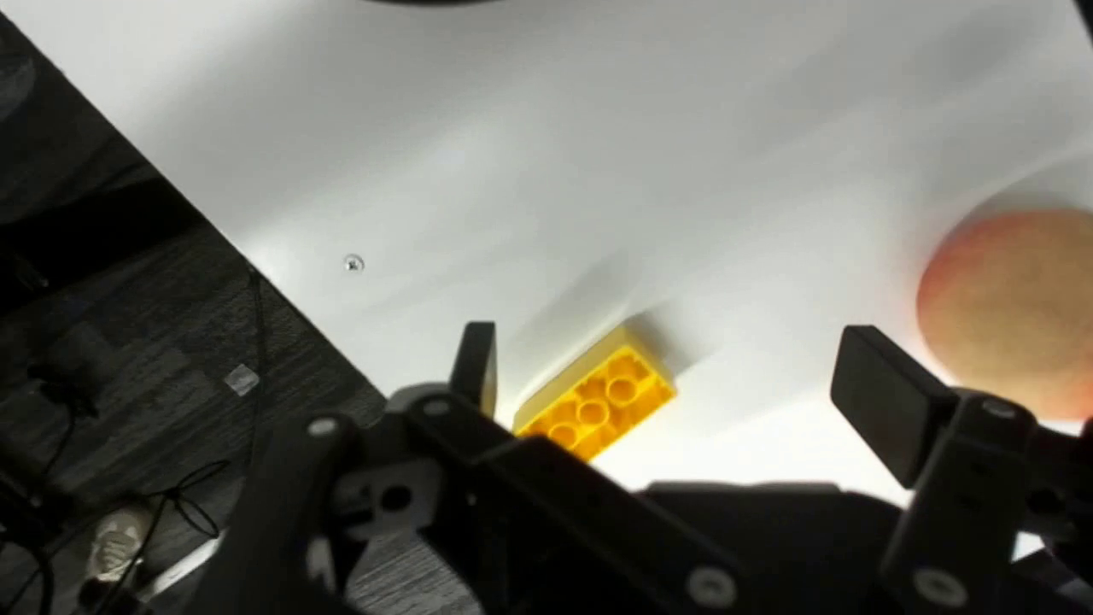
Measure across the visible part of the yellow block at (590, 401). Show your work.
True size ≈ 3.6 cm
Endpoints: (564, 369), (620, 438)
Apparent size = sqrt((620 - 564)^2 + (438 - 369)^2) = 89 px
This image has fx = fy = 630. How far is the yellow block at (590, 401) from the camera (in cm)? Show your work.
Distance = focal length * true size / apparent size = 630 * 3.6 / 89 = 25.5 cm
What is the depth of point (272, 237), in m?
0.25
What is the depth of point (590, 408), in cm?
25.6
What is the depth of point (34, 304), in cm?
62.7
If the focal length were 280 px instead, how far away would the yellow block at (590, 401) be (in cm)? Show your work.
Distance = focal length * true size / apparent size = 280 * 3.6 / 89 = 11.3 cm
